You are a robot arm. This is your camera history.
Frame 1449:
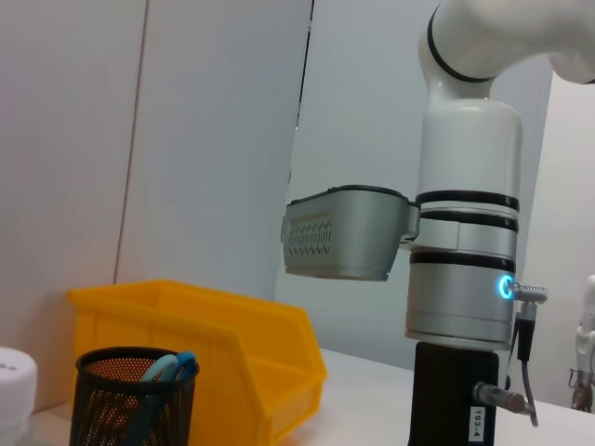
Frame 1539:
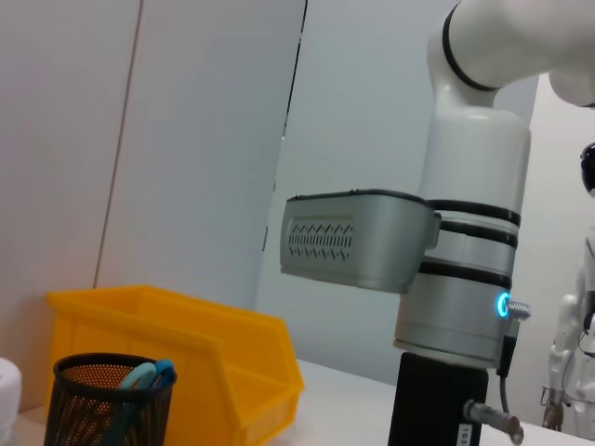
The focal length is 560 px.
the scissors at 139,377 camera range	380mm
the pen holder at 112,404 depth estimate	359mm
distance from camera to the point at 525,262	2537mm
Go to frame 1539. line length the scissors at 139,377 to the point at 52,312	229mm
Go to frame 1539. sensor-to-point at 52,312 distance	565mm
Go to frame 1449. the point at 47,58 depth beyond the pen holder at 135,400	137mm
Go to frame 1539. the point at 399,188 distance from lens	938mm
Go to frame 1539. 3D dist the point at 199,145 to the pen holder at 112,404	445mm
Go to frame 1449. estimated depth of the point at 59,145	520mm
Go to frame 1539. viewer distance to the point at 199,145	747mm
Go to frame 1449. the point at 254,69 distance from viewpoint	813mm
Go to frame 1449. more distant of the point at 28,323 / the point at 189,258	the point at 189,258
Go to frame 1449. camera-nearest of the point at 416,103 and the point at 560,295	the point at 416,103
